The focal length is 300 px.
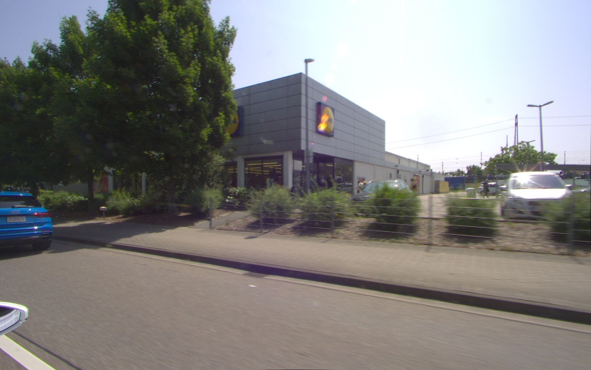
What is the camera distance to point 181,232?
34.3 ft

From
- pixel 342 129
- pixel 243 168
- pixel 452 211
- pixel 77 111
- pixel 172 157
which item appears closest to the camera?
pixel 452 211

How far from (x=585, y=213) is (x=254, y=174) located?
22829mm

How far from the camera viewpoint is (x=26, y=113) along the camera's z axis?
15834 mm

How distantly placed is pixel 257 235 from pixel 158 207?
26.9ft

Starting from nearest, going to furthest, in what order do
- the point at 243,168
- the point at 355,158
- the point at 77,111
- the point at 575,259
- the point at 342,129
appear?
the point at 575,259 → the point at 77,111 → the point at 243,168 → the point at 342,129 → the point at 355,158

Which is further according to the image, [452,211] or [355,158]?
[355,158]

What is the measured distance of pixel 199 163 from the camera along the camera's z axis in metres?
14.3

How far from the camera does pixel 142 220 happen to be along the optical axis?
13.8 metres

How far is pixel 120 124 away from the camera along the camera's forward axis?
11.9 meters

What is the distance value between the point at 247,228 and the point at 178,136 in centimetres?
444

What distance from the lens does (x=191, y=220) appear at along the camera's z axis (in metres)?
12.9

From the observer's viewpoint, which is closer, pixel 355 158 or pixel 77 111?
pixel 77 111

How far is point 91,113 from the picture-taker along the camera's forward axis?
1103 cm

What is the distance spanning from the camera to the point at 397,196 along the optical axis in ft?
28.5

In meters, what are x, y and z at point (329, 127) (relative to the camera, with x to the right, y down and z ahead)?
(2.30, -4.12, 20.63)

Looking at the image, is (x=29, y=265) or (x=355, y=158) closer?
(x=29, y=265)

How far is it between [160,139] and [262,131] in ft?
28.7

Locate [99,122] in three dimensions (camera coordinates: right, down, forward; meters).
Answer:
(-7.27, -2.43, 11.20)

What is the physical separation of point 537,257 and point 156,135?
1213 centimetres

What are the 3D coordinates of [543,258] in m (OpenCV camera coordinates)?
(4.71, 1.24, 5.75)

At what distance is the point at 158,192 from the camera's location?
19490mm

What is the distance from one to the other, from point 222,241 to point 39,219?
425 centimetres
